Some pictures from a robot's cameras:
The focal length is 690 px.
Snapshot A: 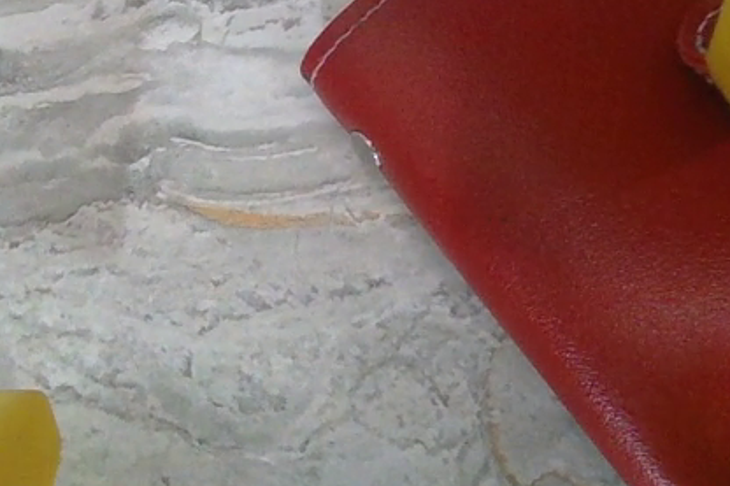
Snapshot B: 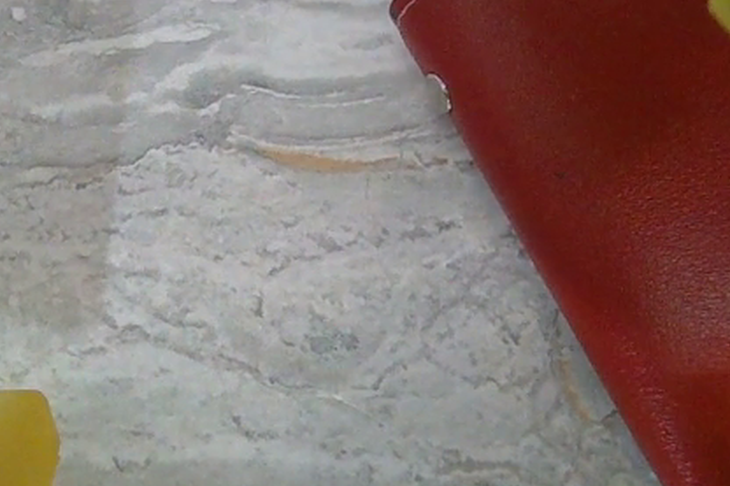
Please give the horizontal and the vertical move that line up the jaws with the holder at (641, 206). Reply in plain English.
3.4 cm right and 2.6 cm up in the end effector's frame.
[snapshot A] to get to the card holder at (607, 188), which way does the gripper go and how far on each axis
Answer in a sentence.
It's 2.9 cm right, 2.8 cm up and 1.7 cm forward.
